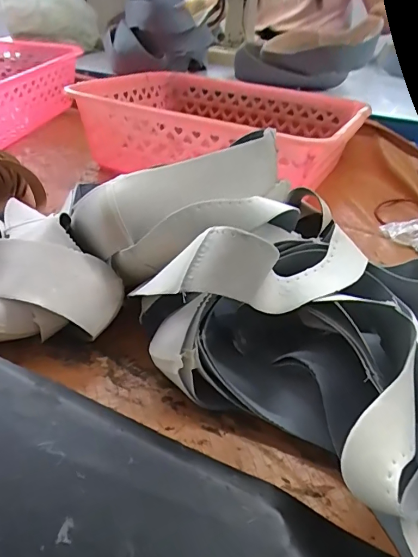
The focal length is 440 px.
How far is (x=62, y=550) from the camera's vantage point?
0.263m

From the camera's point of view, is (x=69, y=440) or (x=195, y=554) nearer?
(x=195, y=554)

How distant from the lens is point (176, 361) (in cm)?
34.4

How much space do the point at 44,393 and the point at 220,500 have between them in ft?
0.534

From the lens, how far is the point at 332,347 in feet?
1.208

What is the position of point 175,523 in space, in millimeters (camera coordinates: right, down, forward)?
(-21, 155, 276)

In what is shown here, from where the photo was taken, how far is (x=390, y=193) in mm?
677

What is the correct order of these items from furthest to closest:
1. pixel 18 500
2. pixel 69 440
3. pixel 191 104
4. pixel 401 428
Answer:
pixel 191 104 → pixel 69 440 → pixel 18 500 → pixel 401 428

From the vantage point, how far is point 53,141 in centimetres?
77.2

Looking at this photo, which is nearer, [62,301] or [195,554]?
[195,554]

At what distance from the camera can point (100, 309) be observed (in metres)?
0.389

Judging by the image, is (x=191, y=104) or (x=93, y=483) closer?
(x=93, y=483)

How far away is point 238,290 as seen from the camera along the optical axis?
31.3cm

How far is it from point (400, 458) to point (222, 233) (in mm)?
177

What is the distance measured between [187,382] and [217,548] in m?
0.118

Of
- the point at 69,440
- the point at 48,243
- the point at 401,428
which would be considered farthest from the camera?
the point at 48,243

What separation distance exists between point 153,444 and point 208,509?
62 millimetres

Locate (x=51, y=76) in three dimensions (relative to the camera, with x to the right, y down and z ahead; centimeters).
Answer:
(-27.7, -35.6, 76.8)

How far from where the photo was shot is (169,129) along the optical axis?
586 mm

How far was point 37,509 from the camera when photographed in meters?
0.280

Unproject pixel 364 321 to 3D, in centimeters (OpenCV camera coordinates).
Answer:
(13.1, 3.6, 36.8)

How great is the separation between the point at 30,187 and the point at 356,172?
49.5 centimetres

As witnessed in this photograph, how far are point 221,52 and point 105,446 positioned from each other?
91.1 centimetres
